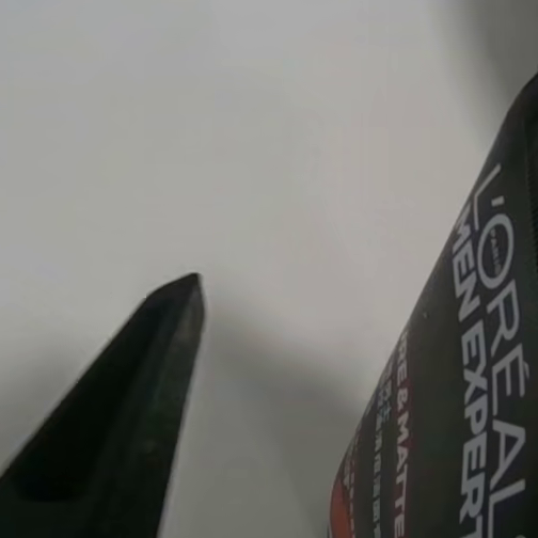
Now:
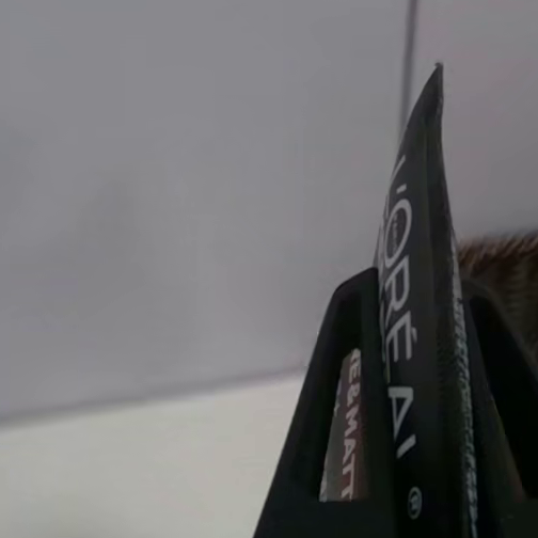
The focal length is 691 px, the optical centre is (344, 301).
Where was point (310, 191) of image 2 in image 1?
out of view
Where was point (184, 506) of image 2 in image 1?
[269, 25]
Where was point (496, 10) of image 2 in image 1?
out of view
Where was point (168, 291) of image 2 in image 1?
out of view
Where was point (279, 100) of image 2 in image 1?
out of view
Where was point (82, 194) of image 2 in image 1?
out of view
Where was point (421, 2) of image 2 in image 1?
out of view
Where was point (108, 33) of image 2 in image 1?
out of view
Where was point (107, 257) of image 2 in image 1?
out of view
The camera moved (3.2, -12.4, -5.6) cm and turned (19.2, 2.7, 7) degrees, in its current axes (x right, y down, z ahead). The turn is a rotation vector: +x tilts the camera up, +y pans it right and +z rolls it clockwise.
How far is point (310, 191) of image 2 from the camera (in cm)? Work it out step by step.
Match in image 1: out of view, so can't triangulate
Estimated depth ≈ 35.1 cm
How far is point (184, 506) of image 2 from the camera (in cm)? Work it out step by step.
Match in image 1: (269, 25)
Lens distortion: small
Corrected for the turn = (269, 25) rotated by (-19.2, -2.7, -7) degrees = (224, 281)
Disparity in y = 281 − 506 = -225 px
Pixels from centre = 281 − 301 = -20 px
Depth = (focal length × move down − pixels from centre × move ahead) / disparity = (691 × (-12.4) − (-20) × (-5.6)) / (-225) = (-8568.4 − 112) / (-225) = -8680.4 / (-225) = 38.6 cm
